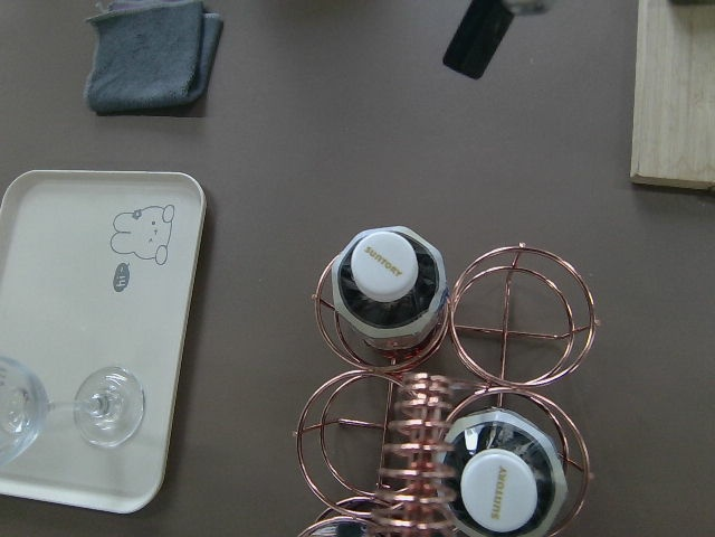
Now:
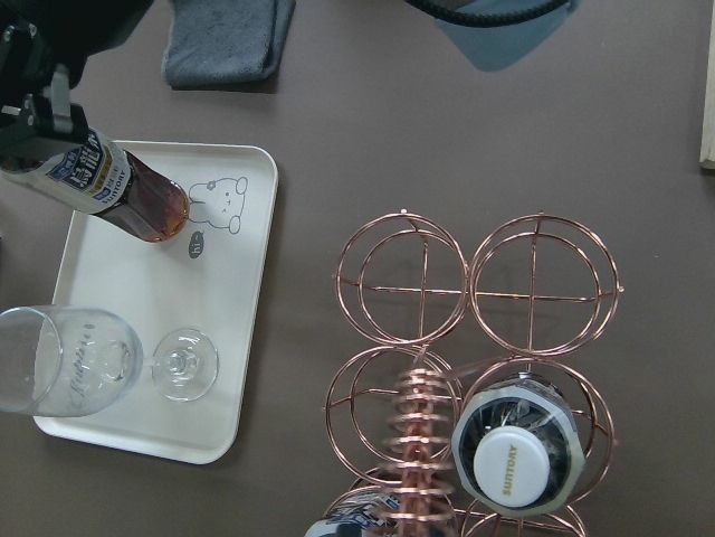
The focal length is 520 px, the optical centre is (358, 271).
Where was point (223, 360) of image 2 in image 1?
[150, 400]
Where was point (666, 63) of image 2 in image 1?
[594, 79]
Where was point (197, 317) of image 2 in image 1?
[121, 354]
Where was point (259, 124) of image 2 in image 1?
[187, 149]
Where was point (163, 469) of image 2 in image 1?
[86, 521]
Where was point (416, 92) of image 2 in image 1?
[346, 113]
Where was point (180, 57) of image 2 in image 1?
[104, 82]
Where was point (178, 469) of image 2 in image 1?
[102, 520]
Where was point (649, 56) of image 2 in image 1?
[577, 72]
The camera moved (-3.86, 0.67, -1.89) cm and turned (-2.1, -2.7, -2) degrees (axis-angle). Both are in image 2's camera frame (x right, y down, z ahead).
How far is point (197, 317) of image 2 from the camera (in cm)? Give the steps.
Same point in image 1: (121, 354)
Lens distortion: small
Corrected for the turn = (121, 354) rotated by (2.1, 2.7, 2) degrees = (149, 325)
Shift in x = 149 - 197 = -48 px
Pixels from centre = 149 - 358 = -209 px
Depth = (focal length · move right - pixels from centre · move ahead) / shift = (520 · (-3.86) - (-209) · (-1.89)) / (-48) = (-2007.2 - 395.01) / (-48) = -2402.21 / (-48) = 50.0 cm
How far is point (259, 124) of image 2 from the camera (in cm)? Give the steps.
Same point in image 1: (187, 149)
Lens distortion: small
Corrected for the turn = (187, 149) rotated by (2.1, 2.7, 2) degrees = (217, 125)
Shift in x = 217 - 259 = -42 px
Pixels from centre = 217 - 358 = -141 px
Depth = (focal length · move right - pixels from centre · move ahead) / shift = (520 · (-3.86) - (-141) · (-1.89)) / (-42) = (-2007.2 - 266.49) / (-42) = -2273.69 / (-42) = 54.1 cm
